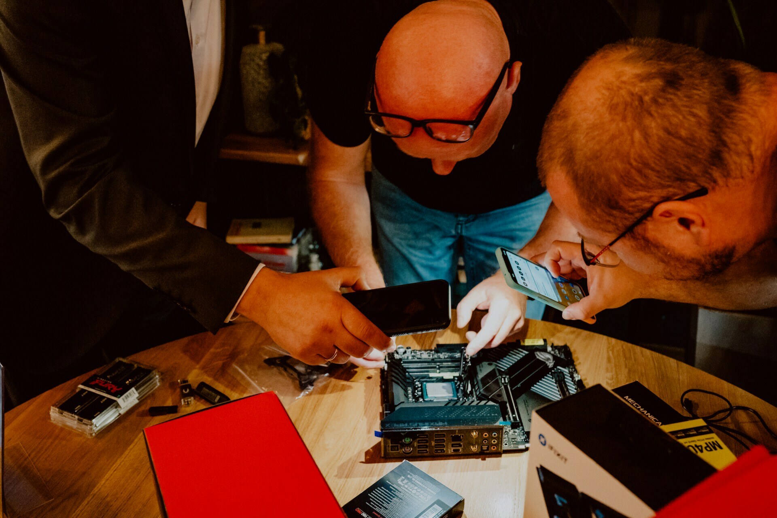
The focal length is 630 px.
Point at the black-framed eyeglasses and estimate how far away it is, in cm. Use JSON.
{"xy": [428, 125], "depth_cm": 79.5}
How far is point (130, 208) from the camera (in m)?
0.748
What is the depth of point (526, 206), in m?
1.148
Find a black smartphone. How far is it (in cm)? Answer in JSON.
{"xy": [406, 306], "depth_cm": 82.2}
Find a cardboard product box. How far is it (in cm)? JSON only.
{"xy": [678, 425], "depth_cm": 72.2}
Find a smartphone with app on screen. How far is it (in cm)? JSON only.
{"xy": [538, 281], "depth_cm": 87.1}
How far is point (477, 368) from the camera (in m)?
0.843
